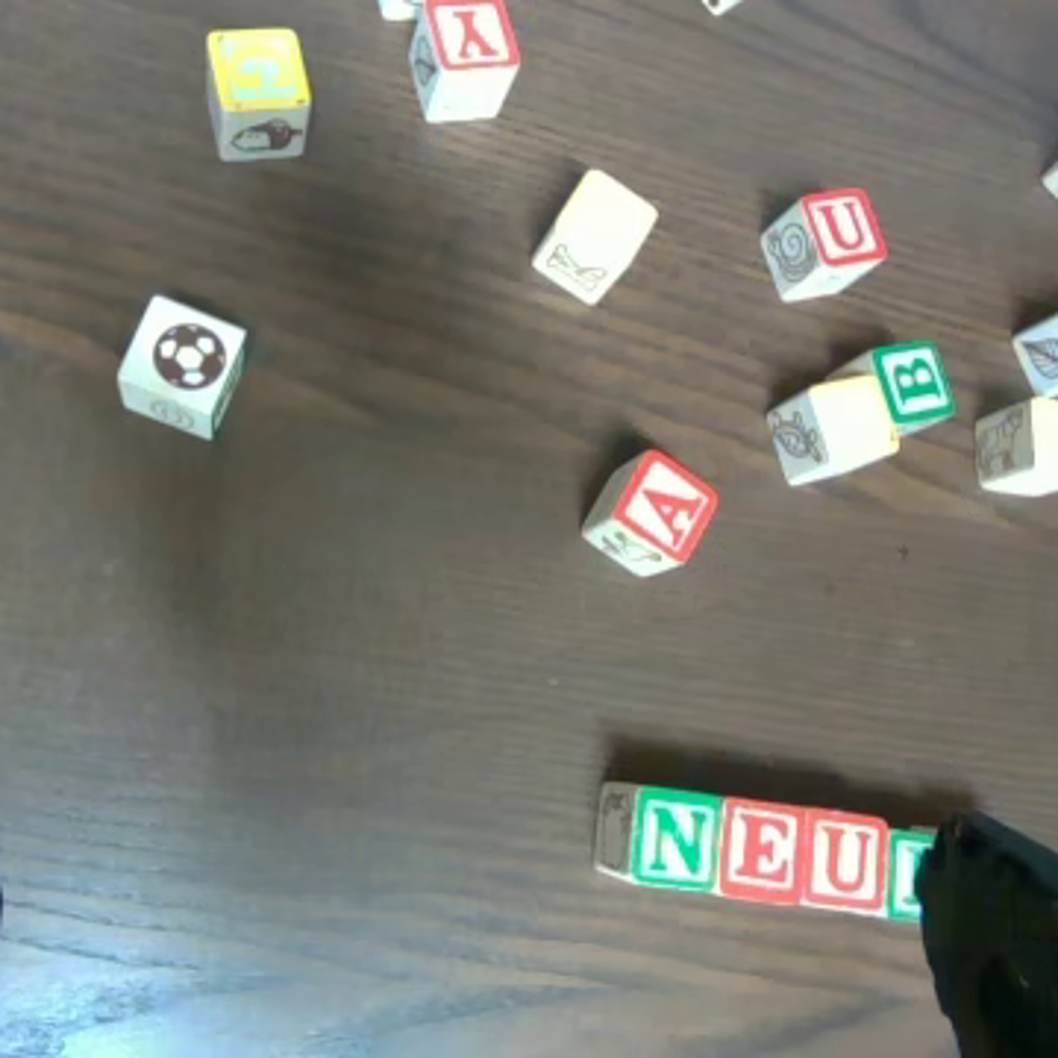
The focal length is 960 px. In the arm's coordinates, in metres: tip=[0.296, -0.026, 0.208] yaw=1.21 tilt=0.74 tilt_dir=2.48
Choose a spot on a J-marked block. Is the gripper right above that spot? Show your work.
J-marked block: pixel (1035, 439)
Spot straight below the gripper: (271, 797)
Error right in the picture: about 0.277 m
Error up in the picture: about 0.131 m
Picture right, in the arm's axes = (cos(yaw), sin(yaw)) = (cos(1.21), sin(1.21)) = (0.353, 0.936)
Picture up, in the arm's axes = (-sin(yaw), cos(yaw)) = (-0.936, 0.353)
Move = error right * picture right + error up * picture up = 0.277 * (0.353, 0.936) + 0.131 * (-0.936, 0.353) = (-0.025, 0.306) m
Target = tip + move = (0.296, -0.026) + (-0.025, 0.306) = (0.271, 0.280) m
Length of the move = sqrt((-0.025)^2 + 0.306^2) = 0.307 m
Lined up (within 0.02 m)? 0.307 >= 0.02, so no
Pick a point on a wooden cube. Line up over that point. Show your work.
Wooden cube: pixel (583, 254)
Spot straight below the gripper: (271, 797)
Error right in the picture: about 0.097 m
Error up in the picture: about 0.186 m
Picture right, in the arm's axes = (cos(yaw), sin(yaw)) = (cos(1.21), sin(1.21)) = (0.353, 0.936)
Picture up, in the arm's axes = (-sin(yaw), cos(yaw)) = (-0.936, 0.353)
Move = error right * picture right + error up * picture up = 0.097 * (0.353, 0.936) + 0.186 * (-0.936, 0.353) = (-0.140, 0.156) m
Target = tip + move = (0.296, -0.026) + (-0.140, 0.156) = (0.156, 0.130) m
Length of the move = sqrt((-0.140)^2 + 0.156^2) = 0.210 m
Lined up already (within 0.02 m)? 0.210 >= 0.02, so no
